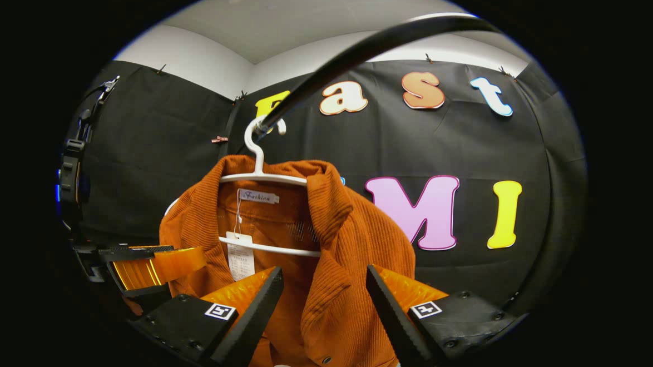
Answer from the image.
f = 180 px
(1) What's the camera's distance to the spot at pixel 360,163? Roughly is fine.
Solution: 647 mm
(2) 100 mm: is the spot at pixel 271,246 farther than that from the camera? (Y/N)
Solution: Y
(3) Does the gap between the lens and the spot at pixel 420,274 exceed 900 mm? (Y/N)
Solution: N
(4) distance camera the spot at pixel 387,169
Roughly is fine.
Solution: 608 mm
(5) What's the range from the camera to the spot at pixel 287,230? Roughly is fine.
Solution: 210 mm
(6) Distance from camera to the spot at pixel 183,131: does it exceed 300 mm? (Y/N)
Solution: Y
